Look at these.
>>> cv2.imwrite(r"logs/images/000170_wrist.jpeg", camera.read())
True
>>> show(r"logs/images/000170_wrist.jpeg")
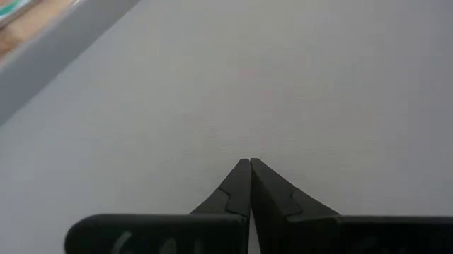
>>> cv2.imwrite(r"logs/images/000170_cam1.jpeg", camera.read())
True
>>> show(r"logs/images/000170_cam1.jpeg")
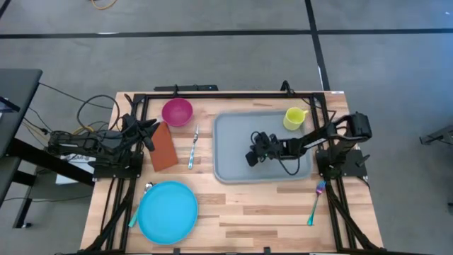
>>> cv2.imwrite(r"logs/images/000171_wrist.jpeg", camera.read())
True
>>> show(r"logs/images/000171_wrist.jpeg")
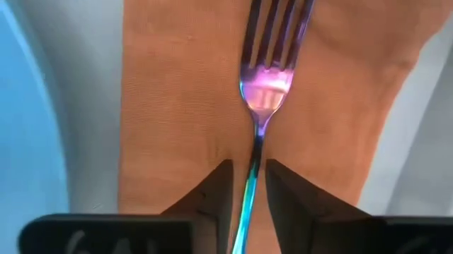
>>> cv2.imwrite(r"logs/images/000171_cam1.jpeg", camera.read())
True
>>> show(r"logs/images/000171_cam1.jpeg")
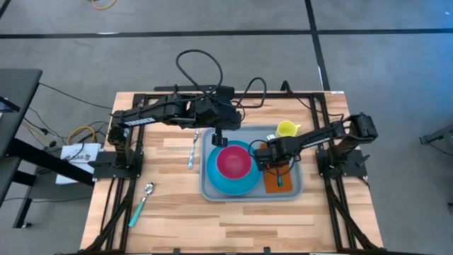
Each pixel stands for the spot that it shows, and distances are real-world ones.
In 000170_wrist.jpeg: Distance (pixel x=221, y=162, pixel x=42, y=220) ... 3.9 in
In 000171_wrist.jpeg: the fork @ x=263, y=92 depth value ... 4.0 in
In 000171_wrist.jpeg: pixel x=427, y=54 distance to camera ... 4.5 in
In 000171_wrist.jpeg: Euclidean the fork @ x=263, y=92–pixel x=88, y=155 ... 3.4 in
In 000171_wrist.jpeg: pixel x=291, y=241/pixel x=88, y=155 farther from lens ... pixel x=88, y=155
